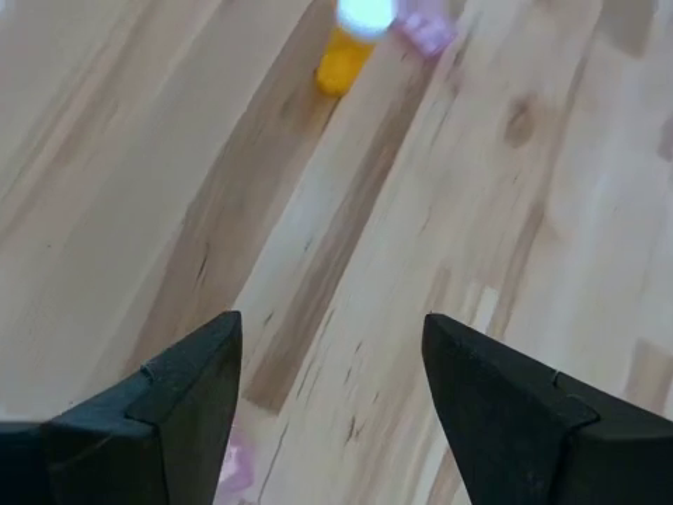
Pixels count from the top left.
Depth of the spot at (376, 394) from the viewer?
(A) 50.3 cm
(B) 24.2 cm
B
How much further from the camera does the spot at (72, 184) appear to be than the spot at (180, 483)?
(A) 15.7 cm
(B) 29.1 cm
A
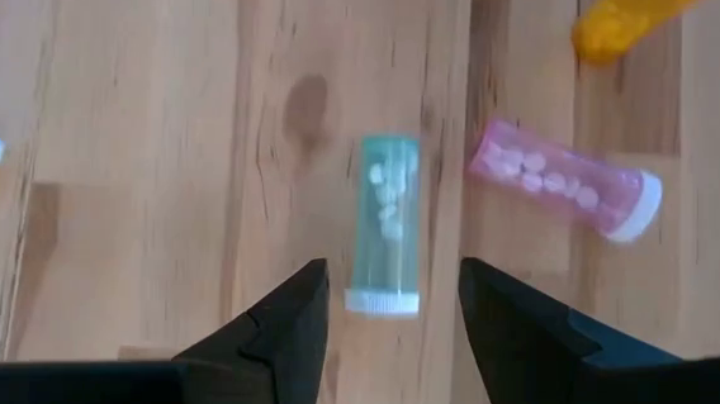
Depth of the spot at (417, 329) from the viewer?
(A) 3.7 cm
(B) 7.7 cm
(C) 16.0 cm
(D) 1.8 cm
C
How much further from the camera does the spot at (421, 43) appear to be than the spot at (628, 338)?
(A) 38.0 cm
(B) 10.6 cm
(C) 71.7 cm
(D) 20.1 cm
B
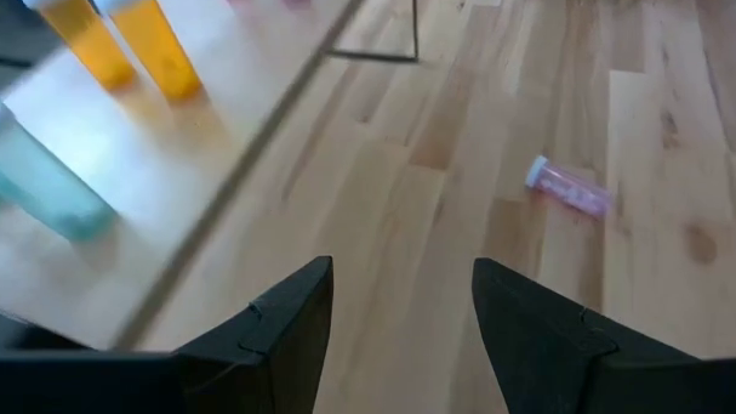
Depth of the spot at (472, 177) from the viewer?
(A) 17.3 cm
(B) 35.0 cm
B
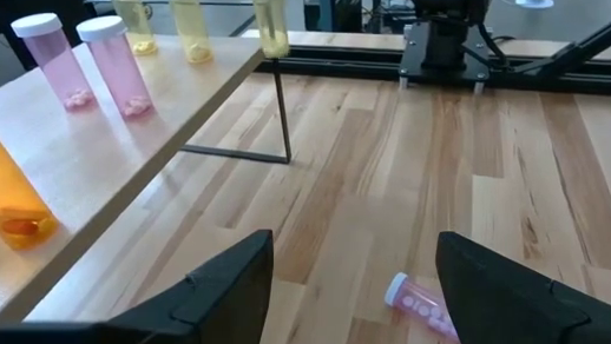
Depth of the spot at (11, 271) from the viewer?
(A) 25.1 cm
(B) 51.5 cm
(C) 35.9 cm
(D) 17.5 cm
D
